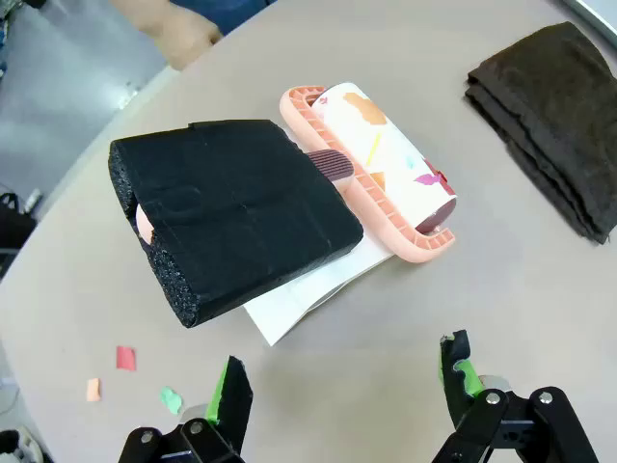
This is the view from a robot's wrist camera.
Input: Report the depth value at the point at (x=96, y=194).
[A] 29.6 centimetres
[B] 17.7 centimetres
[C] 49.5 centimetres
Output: A
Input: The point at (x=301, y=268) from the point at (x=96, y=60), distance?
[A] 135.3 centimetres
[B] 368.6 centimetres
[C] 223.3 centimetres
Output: A
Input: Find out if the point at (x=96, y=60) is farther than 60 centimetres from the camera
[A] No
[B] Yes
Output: B
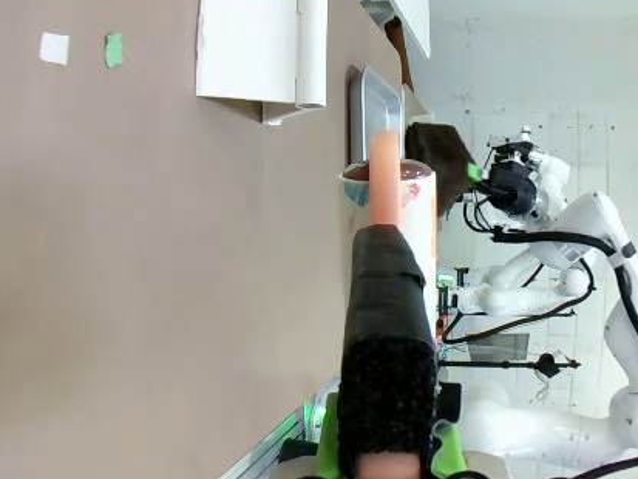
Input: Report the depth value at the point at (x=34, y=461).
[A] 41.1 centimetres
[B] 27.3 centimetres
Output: B
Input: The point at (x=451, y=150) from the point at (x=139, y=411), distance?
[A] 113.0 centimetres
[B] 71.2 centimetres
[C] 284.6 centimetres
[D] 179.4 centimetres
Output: B
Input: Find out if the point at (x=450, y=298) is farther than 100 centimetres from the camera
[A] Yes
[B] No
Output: A
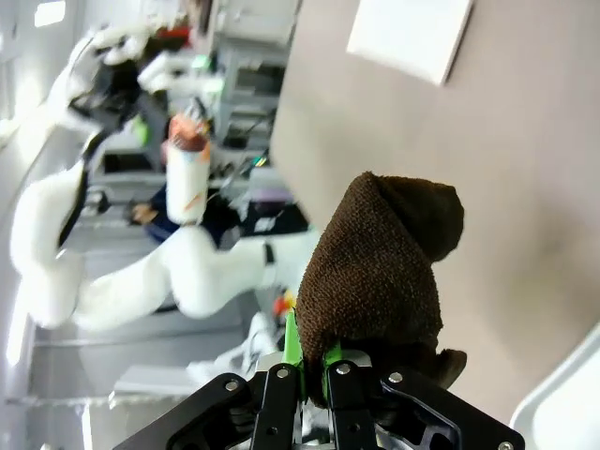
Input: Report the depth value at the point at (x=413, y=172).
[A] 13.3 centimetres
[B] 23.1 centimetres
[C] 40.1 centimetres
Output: C
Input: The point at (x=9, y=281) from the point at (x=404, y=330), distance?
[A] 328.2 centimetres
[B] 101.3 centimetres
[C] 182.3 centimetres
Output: A
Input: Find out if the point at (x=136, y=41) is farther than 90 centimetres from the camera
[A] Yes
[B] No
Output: B
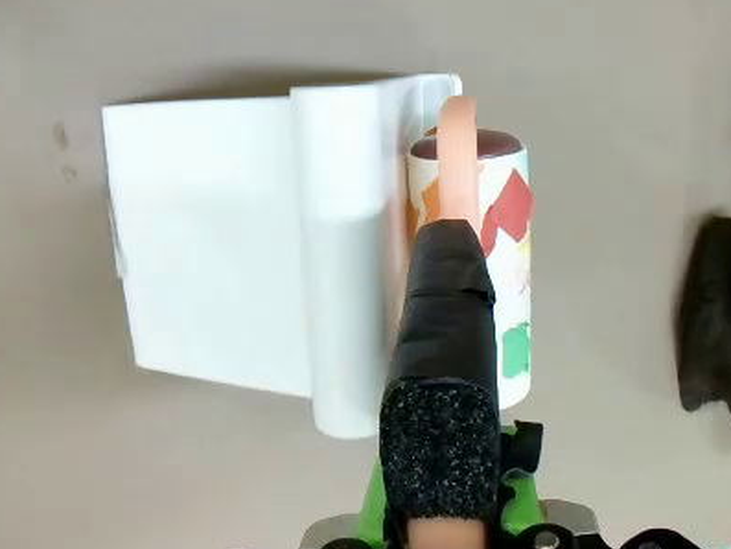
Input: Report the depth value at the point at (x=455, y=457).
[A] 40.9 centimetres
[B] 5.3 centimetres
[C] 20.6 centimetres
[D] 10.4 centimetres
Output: D
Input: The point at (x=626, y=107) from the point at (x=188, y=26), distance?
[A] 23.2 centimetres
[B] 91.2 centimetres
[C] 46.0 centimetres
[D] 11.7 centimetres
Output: A
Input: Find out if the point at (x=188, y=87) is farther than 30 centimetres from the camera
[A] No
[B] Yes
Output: A
